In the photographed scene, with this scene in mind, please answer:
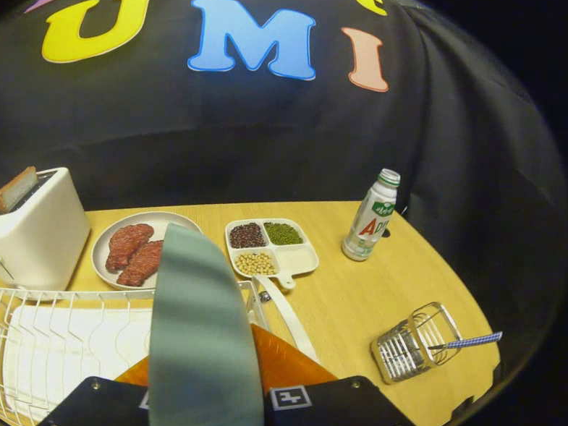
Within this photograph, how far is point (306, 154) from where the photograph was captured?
28.03 inches

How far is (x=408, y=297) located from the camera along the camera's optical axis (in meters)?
0.39

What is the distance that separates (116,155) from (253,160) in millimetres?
369

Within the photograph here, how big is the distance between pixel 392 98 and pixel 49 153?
1072mm

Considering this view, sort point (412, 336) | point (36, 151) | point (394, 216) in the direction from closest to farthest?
point (412, 336)
point (36, 151)
point (394, 216)

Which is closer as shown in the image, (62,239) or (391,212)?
(62,239)

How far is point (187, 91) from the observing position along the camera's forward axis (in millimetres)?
469

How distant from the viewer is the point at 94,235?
35.7 centimetres

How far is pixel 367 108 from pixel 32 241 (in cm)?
91.5

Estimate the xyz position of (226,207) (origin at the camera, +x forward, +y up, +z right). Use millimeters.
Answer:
(553, 15, -137)

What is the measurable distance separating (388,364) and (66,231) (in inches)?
21.14

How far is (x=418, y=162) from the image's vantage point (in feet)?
2.74

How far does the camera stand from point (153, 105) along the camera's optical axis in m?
0.45

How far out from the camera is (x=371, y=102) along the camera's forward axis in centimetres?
68.7

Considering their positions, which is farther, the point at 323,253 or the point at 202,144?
the point at 202,144

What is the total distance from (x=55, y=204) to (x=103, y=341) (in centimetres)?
24.4

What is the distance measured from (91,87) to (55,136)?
165mm

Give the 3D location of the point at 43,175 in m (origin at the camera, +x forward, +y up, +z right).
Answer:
(0.247, 0.096, -0.407)

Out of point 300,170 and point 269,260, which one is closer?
point 269,260

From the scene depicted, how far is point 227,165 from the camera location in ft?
2.06

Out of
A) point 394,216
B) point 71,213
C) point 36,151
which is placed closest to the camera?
point 71,213

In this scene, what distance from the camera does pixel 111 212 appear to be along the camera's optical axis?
0.43 meters

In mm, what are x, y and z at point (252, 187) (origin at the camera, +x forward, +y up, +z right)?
(697, 87, -92)
